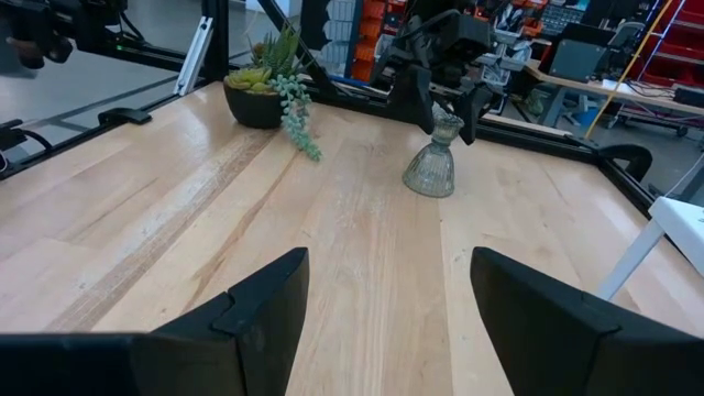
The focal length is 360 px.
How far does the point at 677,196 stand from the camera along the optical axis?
101.23 inches

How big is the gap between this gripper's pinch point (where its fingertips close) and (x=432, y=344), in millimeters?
182

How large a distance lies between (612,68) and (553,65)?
0.669 m

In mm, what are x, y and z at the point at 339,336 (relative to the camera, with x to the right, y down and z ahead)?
(-10, 97, 254)

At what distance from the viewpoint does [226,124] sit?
0.525 metres

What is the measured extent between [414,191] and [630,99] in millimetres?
2144

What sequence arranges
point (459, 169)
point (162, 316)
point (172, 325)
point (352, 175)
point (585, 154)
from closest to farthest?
point (172, 325) → point (162, 316) → point (352, 175) → point (459, 169) → point (585, 154)

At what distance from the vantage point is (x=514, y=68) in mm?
2021

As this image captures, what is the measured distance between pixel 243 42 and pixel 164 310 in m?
0.582

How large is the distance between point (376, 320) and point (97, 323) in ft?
0.623

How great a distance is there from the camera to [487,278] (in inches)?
3.70

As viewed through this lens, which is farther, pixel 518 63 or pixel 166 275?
pixel 518 63

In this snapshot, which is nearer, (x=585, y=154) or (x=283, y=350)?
(x=283, y=350)

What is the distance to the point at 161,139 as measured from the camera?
1.491 feet

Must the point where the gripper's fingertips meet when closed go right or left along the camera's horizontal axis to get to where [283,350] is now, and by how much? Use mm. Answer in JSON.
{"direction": "left", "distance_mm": 27}

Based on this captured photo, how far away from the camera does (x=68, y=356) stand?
0.035 meters

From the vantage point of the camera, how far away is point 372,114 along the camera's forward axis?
673 mm

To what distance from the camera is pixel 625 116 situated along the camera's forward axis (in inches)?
162.39

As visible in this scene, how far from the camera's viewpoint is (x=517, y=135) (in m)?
0.654

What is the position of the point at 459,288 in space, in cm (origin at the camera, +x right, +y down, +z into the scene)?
(9.4, 7.8, 31.6)

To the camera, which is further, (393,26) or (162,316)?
(393,26)

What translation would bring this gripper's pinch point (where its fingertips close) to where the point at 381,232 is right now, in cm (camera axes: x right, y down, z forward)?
(1.8, 1.5, 25.6)

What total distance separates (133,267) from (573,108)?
11.906 ft

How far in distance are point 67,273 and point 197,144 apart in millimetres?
234

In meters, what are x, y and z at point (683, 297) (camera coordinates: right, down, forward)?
(0.334, 0.098, 0.358)

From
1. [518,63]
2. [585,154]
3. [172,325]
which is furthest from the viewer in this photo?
[518,63]

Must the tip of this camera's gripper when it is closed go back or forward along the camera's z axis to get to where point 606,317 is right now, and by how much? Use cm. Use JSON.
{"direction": "back", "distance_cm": 4.6}
